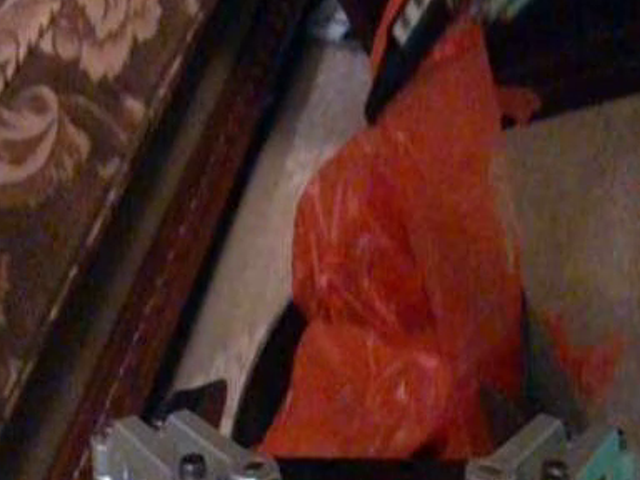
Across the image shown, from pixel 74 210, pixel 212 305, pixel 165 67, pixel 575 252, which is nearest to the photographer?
pixel 575 252

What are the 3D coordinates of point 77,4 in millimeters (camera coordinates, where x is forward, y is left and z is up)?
(750, 338, 247)

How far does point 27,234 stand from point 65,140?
0.345ft

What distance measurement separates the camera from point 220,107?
3.328 ft

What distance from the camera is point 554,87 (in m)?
0.692

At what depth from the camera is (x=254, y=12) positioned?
110.6 centimetres

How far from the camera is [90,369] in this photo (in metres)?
0.790

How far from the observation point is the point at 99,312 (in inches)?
31.63

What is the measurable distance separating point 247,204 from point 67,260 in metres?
0.450

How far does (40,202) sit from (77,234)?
0.051m

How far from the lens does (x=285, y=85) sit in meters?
1.225

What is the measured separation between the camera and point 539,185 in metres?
0.675

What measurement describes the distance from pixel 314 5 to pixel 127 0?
2.004ft

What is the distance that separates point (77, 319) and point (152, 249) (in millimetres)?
148

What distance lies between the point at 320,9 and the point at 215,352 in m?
0.704

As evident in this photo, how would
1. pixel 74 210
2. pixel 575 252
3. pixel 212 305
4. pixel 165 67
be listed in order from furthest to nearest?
pixel 212 305, pixel 165 67, pixel 74 210, pixel 575 252

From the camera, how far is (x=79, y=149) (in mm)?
712

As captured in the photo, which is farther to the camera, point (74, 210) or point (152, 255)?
point (152, 255)

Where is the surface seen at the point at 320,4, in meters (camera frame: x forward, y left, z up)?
(1.317, -0.002, 0.434)

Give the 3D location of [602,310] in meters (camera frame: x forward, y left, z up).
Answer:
(0.550, -0.288, -0.054)

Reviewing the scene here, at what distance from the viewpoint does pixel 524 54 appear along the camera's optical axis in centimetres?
68.5

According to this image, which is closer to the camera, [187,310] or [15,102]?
[15,102]

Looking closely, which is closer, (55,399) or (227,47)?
(55,399)
